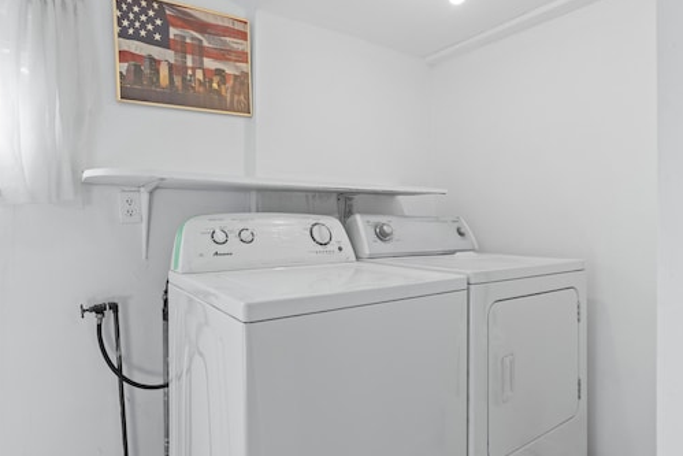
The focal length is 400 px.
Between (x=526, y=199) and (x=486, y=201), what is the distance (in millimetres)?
225

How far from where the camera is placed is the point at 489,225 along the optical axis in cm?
218

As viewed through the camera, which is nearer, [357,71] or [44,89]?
[44,89]

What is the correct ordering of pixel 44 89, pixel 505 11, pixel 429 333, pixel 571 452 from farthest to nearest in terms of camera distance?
pixel 505 11, pixel 571 452, pixel 44 89, pixel 429 333

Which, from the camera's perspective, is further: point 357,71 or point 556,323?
point 357,71

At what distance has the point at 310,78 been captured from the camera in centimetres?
200

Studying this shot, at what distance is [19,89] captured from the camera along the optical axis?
1.33m

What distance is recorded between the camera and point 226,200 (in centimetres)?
181

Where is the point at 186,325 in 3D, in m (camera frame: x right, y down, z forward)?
(-0.48, 0.30, 1.25)

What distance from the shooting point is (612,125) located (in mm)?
1696

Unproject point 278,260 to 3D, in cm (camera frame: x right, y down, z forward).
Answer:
(-24, 12, 153)

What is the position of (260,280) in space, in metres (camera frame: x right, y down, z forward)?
(-0.24, 0.16, 1.21)

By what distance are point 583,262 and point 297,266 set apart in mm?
1172

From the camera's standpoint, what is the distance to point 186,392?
49.6 inches

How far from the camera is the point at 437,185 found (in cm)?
249

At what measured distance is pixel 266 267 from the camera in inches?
59.1

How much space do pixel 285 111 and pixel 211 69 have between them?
37 centimetres

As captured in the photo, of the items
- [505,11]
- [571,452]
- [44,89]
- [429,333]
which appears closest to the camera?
[429,333]

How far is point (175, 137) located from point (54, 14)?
0.56m

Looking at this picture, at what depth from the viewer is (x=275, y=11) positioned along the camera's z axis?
185 cm

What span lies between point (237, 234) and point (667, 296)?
127 centimetres

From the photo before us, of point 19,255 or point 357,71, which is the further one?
point 357,71

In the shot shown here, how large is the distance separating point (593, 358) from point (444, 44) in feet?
5.80
